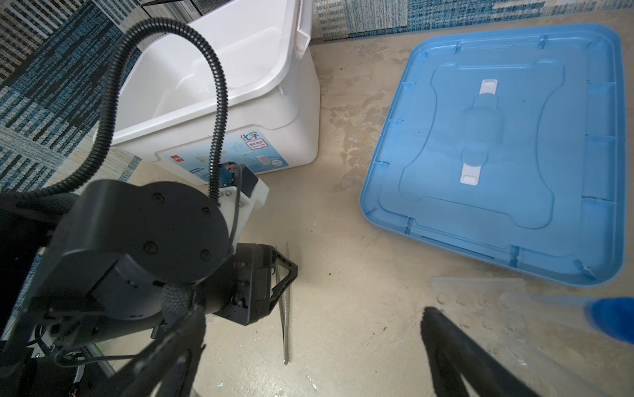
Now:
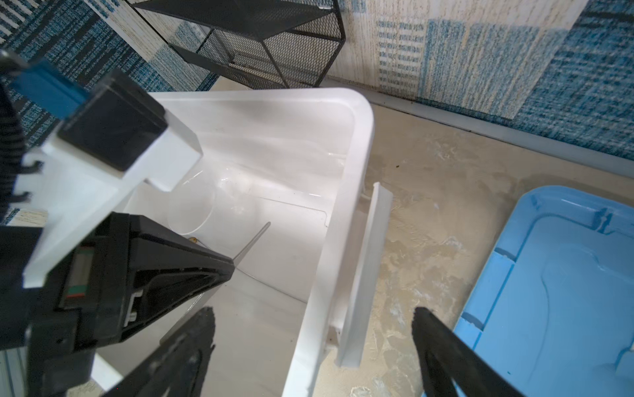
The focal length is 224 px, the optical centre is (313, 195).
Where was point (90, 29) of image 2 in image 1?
[107, 32]
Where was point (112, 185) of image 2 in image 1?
moved
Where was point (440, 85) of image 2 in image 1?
[359, 18]
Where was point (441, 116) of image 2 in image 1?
[366, 38]
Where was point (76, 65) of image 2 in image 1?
[97, 58]
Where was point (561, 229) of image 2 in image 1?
[437, 60]
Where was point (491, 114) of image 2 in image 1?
[394, 27]
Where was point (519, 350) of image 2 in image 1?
[423, 121]
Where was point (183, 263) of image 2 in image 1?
moved
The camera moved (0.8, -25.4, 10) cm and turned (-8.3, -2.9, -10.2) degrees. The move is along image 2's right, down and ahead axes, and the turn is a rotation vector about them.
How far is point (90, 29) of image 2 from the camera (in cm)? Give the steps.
Match in image 1: (107, 32)
Lens distortion: small, but non-square pixels can throw off triangulation
Estimated depth ≈ 41.2 cm
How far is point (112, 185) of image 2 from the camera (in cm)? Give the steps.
Match in image 1: it moved, so can't triangulate
Estimated depth ≈ 9.9 cm
